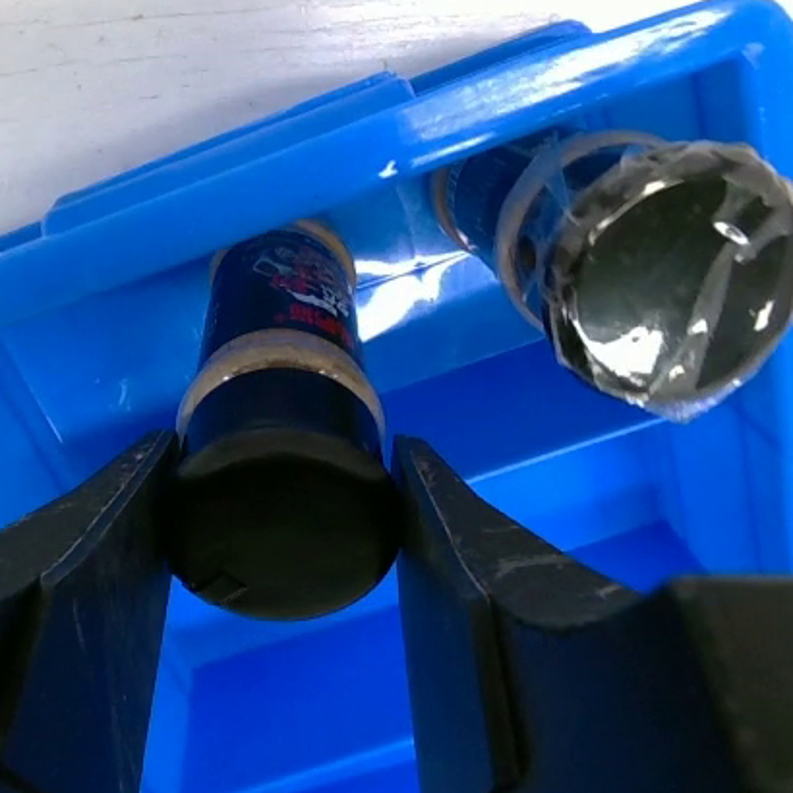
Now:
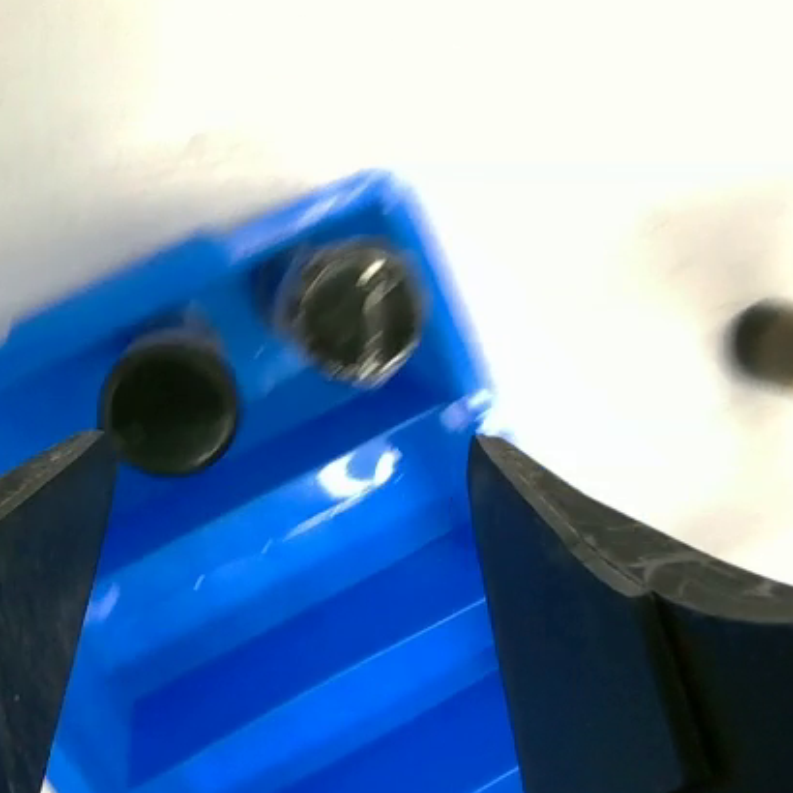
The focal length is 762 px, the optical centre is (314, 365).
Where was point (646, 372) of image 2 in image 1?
out of view
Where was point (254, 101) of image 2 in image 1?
out of view
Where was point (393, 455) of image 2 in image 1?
hidden
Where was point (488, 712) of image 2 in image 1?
hidden
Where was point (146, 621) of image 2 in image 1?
hidden
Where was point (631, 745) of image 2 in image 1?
on the gripper
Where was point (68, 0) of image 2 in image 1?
out of view
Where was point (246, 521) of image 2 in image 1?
hidden
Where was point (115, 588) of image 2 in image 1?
hidden
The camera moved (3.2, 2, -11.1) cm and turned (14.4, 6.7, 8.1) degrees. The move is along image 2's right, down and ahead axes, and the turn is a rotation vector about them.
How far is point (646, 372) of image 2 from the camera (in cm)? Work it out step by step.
Match in image 1: out of view, so can't triangulate
Depth by eye ~ 38.1 cm
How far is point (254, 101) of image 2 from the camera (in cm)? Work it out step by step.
Match in image 1: out of view, so can't triangulate
Depth by eye ~ 32.2 cm
